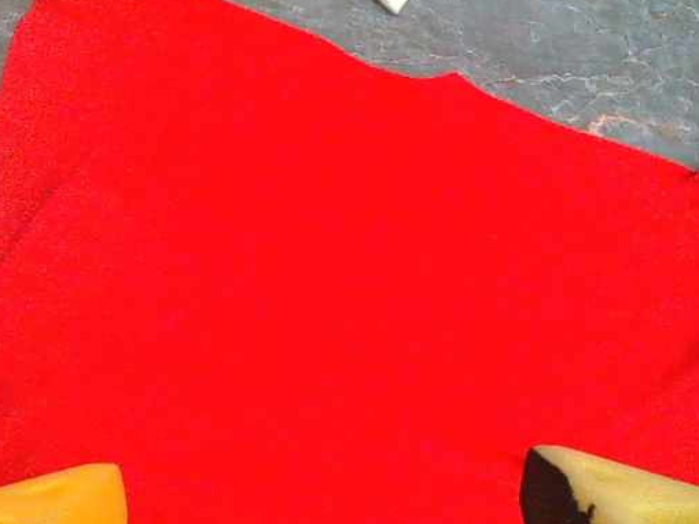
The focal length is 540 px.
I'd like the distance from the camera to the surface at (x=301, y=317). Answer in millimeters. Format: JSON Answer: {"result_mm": 260}
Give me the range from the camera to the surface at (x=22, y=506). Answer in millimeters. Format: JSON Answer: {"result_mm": 70}
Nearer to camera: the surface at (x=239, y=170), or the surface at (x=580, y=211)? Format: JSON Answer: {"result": "surface at (x=239, y=170)"}
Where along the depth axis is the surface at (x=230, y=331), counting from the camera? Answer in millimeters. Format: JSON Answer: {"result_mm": 246}
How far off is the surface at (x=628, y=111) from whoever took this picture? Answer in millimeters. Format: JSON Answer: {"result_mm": 371}
